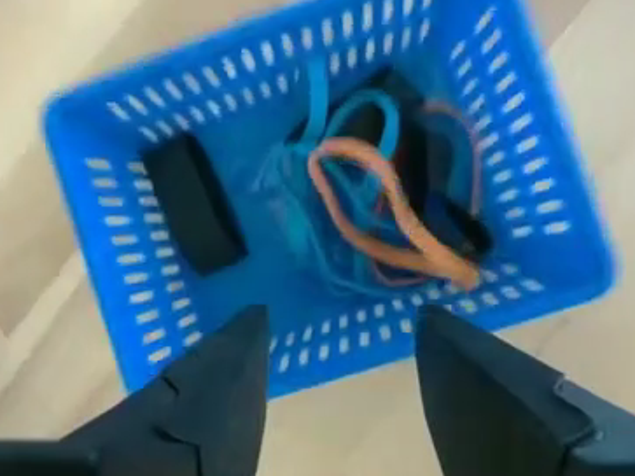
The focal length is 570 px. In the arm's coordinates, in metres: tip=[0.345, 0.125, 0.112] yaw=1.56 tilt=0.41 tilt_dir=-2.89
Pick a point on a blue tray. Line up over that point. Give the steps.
Blue tray: pixel (429, 18)
Spot straight below the gripper: (347, 295)
Offset right in the image: about 0.030 m
Offset up in the image: about 0.098 m
Image right, in the arm's axes = (cos(yaw), sin(yaw)) = (cos(1.56), sin(1.56)) = (0.011, 1.000)
Image up, in the arm's axes = (-sin(yaw), cos(yaw)) = (-1.000, 0.011)
Move = offset right * image right + offset up * image up = 0.030 * (0.011, 1.000) + 0.098 * (-1.000, 0.011) = (-0.098, 0.031) m
New position = tip + move = (0.345, 0.125) + (-0.098, 0.031) = (0.247, 0.156) m
Distance to move = sqrt((-0.098)^2 + 0.031^2) = 0.103 m
Lined up to begin with (within 0.02 m)? 0.103 >= 0.02, so no
